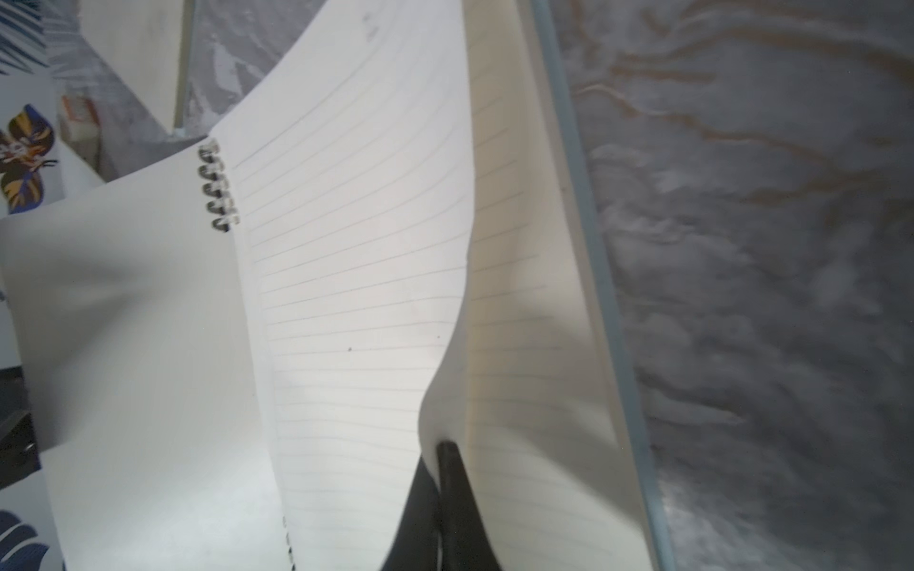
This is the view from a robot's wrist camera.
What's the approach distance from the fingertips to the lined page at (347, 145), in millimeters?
67 millimeters.
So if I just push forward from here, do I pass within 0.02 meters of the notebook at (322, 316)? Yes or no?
No.
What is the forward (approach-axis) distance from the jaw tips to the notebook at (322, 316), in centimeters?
5.8 centimeters.
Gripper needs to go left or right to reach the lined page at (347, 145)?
Left.
